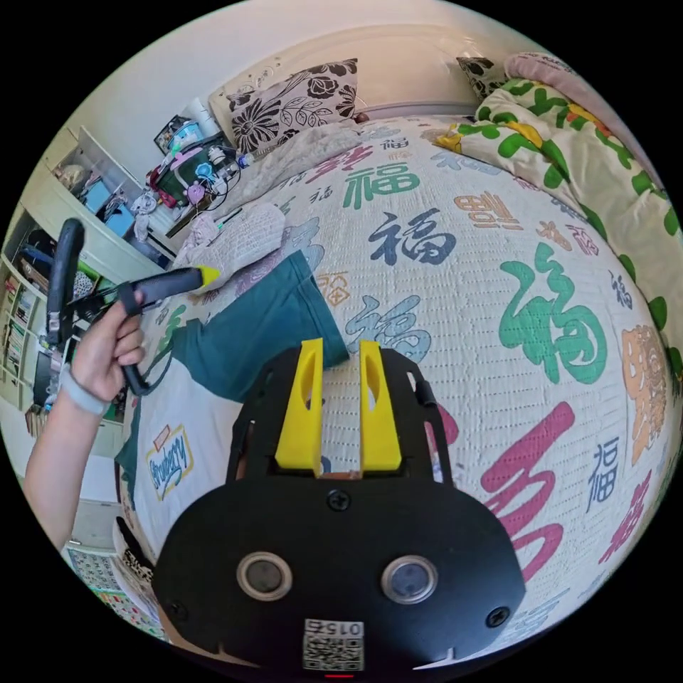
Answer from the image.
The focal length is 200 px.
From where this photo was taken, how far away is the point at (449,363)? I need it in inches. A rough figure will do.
6

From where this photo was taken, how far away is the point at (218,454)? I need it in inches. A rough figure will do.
8

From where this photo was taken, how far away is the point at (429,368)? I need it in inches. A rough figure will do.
7

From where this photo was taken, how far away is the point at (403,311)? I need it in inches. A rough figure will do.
8

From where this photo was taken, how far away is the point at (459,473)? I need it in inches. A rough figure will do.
5

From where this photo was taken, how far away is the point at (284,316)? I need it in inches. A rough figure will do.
10

